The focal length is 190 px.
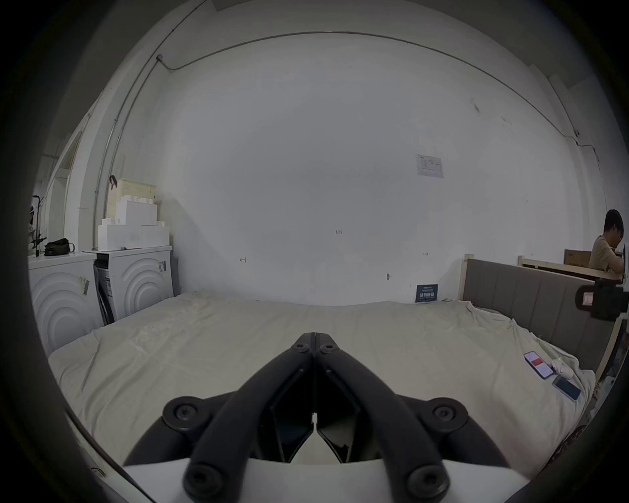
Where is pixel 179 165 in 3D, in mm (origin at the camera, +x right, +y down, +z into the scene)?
(-1155, -740, 1236)

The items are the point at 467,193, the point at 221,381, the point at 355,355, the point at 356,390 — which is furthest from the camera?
the point at 467,193

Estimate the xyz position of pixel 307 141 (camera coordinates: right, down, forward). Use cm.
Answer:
(-5.3, -75.4, 115.4)

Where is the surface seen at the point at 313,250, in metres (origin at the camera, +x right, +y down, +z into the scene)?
(-0.010, -0.005, 1.198)

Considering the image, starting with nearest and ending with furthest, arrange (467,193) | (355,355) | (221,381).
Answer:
1. (221,381)
2. (355,355)
3. (467,193)

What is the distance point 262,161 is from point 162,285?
1139 mm

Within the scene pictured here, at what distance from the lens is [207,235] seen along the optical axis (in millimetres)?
1249

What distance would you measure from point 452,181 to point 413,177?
34.6 centimetres

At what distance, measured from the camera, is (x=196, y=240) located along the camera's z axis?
49.56 inches

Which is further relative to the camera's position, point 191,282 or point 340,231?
point 191,282

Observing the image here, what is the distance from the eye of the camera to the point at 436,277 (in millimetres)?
1149

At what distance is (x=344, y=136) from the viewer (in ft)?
3.72

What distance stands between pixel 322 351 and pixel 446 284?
1.44m

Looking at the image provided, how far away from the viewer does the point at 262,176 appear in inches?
46.91

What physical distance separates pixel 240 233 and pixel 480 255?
1.82 m

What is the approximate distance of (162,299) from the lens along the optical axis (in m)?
1.05

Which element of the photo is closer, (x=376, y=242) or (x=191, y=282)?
(x=376, y=242)

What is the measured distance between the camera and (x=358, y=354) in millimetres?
592

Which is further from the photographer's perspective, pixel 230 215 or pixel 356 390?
pixel 230 215

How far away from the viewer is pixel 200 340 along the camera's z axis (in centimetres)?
59.4

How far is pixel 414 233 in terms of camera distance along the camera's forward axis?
45.14 inches

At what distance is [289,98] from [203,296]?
1580 millimetres

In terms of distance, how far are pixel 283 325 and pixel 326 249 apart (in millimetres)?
557
